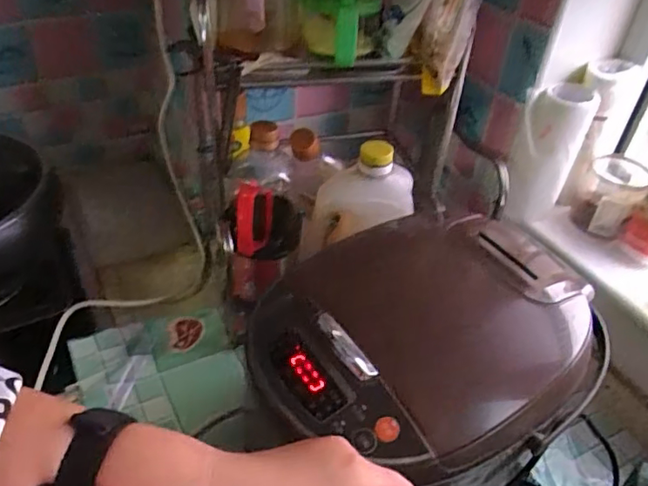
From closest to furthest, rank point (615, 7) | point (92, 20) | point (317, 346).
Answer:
point (317, 346) → point (615, 7) → point (92, 20)

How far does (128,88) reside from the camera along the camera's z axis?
1084 mm

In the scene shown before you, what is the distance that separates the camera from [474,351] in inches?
25.57

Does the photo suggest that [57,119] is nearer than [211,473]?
No

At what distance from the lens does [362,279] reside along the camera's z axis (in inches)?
24.63

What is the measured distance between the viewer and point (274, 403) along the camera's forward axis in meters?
0.492

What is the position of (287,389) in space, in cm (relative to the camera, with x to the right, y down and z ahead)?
(-3.1, 12.6, 49.0)

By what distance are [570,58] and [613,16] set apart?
7.2 centimetres

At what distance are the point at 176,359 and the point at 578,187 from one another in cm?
61.1

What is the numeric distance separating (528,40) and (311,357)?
1.644 ft

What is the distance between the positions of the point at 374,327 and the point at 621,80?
451mm

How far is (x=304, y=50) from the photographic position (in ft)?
2.112

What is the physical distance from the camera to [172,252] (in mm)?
940

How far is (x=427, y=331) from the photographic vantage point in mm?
646

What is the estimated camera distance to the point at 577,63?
743 mm

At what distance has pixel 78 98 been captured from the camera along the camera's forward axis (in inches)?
42.60

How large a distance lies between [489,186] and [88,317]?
2.007 ft

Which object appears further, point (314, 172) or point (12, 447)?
point (314, 172)

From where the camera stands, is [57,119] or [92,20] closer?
[92,20]

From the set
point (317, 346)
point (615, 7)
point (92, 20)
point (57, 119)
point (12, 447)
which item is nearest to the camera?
point (12, 447)

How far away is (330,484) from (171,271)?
67.3 cm

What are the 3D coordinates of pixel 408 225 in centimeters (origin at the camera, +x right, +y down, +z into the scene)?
(9.1, -1.9, 61.2)

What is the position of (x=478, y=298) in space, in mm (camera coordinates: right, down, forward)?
(171, 61, 628)
